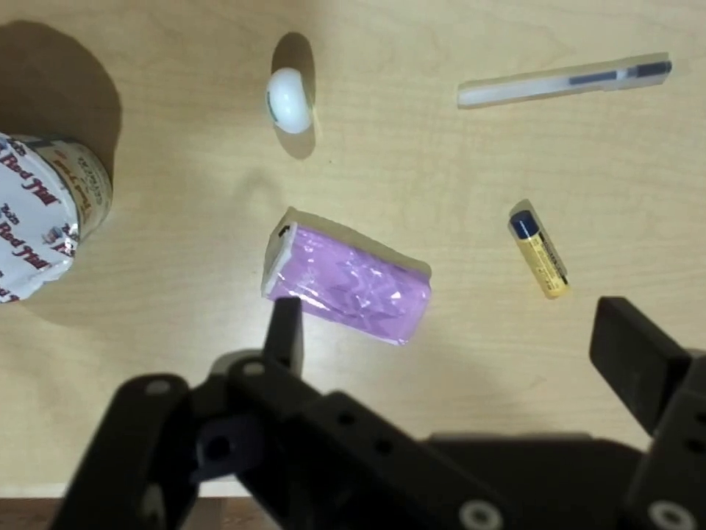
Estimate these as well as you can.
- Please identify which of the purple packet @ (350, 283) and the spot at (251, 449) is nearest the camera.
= spot at (251, 449)
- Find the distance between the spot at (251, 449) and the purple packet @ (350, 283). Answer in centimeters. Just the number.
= 26.8
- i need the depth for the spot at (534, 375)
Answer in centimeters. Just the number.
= 44.1
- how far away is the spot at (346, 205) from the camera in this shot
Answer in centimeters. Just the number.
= 38.3
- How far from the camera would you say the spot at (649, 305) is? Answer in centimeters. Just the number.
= 42.4
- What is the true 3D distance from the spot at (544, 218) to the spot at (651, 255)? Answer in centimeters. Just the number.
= 9.1
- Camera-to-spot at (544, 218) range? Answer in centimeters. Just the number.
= 39.4
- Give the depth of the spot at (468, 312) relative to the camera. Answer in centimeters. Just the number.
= 41.8
